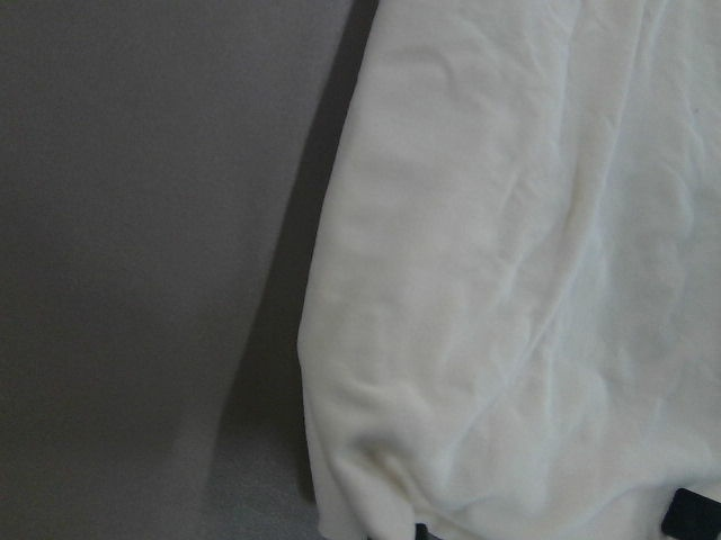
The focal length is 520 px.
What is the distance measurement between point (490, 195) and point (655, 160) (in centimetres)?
11.2

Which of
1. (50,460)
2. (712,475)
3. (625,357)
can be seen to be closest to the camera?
(50,460)

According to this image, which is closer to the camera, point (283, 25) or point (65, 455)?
point (65, 455)

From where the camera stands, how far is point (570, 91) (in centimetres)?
18.7

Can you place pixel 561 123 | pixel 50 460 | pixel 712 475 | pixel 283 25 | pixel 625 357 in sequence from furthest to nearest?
pixel 712 475 → pixel 625 357 → pixel 561 123 → pixel 283 25 → pixel 50 460

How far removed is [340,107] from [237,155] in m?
0.037

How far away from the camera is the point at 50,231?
130 mm

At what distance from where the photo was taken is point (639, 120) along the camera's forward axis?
0.720 feet

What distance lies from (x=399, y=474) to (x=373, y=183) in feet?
0.264

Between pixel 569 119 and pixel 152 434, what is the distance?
16.9cm

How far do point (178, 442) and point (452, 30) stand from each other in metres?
0.145

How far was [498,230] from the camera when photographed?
0.544 ft

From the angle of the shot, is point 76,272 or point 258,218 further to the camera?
point 258,218

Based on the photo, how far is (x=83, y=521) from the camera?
5.31 inches

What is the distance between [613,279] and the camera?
0.220m

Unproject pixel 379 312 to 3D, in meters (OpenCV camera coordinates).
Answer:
(0.005, 0.011, 0.144)

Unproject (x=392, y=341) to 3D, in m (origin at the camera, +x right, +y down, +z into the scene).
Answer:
(0.009, 0.019, 0.143)

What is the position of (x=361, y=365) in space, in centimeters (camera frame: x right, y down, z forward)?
(0.0, 2.4, 13.9)

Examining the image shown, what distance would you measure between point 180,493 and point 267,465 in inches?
0.99

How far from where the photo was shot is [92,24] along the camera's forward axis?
0.132 m

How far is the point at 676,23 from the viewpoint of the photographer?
22.7 cm

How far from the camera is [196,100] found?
144 millimetres

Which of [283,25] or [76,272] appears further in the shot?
[283,25]
